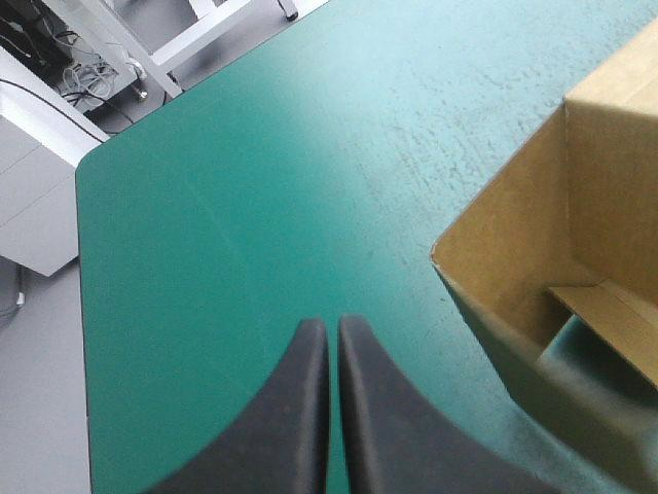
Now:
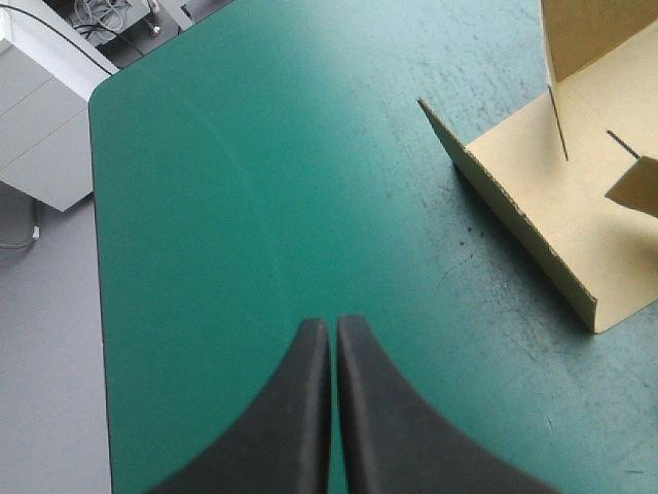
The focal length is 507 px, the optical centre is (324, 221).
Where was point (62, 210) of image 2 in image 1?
[46, 275]
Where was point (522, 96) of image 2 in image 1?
[491, 156]
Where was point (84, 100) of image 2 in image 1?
[72, 166]
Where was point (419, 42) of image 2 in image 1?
[393, 108]
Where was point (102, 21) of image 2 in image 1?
[89, 88]
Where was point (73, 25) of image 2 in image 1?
[61, 93]
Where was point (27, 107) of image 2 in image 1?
[14, 174]
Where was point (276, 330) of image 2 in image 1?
hidden
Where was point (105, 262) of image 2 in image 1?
[89, 331]
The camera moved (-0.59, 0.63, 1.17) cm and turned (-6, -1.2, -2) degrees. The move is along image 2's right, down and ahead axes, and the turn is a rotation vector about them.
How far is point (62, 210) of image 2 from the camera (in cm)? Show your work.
Match in image 1: (46, 275)
Lens distortion: small
With the camera's turn undone = (46, 275) rotated by (6, 1.2, 2) degrees = (60, 212)
Parallax in x = 60 − 62 = -2 px, too small to triangulate
Depth ≈ 185.3 cm
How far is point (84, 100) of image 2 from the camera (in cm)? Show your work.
Match in image 1: (72, 166)
Lens distortion: small
With the camera's turn undone = (72, 166) rotated by (6, 1.2, 2) degrees = (84, 104)
Parallax in y = 104 − 100 = 4 px, too small to triangulate
Depth ≈ 157.9 cm
